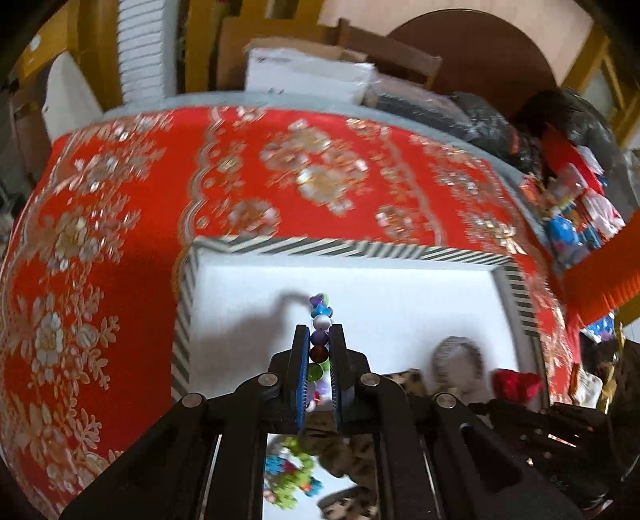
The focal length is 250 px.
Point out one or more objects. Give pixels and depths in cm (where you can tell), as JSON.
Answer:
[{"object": "red floral tablecloth", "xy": [100, 240]}, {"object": "striped-rim tray", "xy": [339, 248], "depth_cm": 17.6}, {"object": "multicoloured bead bracelet", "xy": [320, 320]}, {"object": "orange bottle", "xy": [599, 280]}]

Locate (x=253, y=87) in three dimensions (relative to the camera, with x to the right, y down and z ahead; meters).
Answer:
(-0.135, -0.364, 0.382)

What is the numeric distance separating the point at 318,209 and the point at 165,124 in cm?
25.3

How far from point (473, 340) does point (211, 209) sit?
0.275 meters

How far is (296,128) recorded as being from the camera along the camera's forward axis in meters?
0.296

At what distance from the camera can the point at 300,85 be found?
39.3 centimetres

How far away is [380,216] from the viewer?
0.248 m

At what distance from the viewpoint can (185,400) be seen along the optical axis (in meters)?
0.062

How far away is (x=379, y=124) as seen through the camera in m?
0.355

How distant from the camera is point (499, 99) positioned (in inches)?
28.48

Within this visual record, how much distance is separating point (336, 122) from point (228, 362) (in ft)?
1.133

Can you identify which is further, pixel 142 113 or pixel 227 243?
pixel 142 113

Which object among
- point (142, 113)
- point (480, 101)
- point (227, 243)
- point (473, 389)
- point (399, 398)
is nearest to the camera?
point (399, 398)

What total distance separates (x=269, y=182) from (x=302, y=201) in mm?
41

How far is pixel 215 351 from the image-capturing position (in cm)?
14.4

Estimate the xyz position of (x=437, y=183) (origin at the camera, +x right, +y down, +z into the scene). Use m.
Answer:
(0.172, -0.127, 0.319)

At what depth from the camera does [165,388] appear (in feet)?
0.411

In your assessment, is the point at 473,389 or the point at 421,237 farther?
the point at 421,237
